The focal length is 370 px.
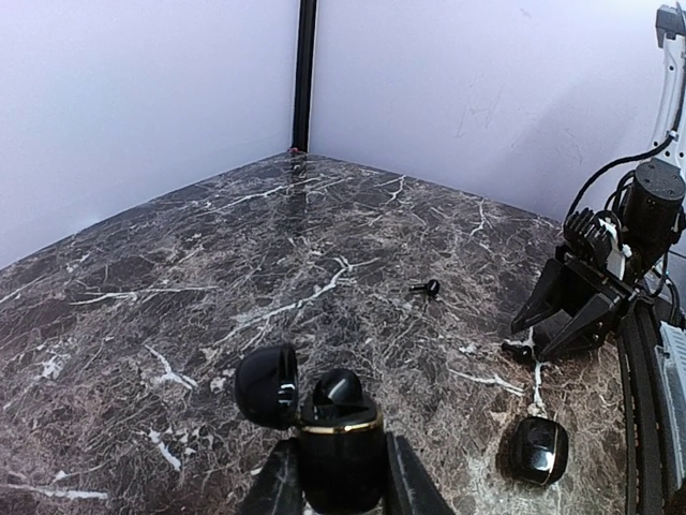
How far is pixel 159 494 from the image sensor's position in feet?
0.593

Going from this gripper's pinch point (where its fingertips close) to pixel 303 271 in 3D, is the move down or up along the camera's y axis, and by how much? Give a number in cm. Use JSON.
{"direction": "up", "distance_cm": 4.0}

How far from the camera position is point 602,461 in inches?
8.04

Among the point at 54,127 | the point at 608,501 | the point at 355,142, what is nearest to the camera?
the point at 608,501

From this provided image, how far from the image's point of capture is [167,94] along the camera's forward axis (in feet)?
1.809

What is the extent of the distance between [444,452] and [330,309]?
0.177 meters

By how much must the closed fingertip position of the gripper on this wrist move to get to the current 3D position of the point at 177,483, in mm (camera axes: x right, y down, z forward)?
(-102, 89, 97)

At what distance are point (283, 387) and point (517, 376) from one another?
27.9cm

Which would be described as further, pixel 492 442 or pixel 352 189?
pixel 352 189

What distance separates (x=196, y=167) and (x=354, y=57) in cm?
44.2

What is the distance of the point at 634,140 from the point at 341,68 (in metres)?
0.674

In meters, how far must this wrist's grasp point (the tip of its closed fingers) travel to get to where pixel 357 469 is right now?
0.019

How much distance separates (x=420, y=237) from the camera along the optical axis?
0.511 meters

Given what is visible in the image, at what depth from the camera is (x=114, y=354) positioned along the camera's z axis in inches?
10.84

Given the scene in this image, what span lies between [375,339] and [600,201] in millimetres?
622

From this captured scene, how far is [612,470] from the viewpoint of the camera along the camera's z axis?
19.6 cm

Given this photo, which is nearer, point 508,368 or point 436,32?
point 508,368

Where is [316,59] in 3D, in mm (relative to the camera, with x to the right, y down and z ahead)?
(-43, -494, 821)

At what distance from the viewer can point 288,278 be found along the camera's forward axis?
0.399m

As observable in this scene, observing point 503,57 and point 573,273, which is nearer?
point 573,273

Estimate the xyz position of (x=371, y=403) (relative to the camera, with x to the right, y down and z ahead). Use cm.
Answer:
(0.9, 3.5, 8.5)

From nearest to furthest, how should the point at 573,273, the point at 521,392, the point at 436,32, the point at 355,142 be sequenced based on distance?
the point at 521,392, the point at 573,273, the point at 436,32, the point at 355,142

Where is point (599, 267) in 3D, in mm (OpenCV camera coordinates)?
(246, 8, 280)

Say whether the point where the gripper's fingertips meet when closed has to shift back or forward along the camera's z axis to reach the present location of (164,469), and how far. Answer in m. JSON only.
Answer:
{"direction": "forward", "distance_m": 0.104}

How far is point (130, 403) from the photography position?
23.6cm

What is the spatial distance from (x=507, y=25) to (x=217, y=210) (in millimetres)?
656

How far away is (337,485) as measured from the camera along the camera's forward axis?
74 mm
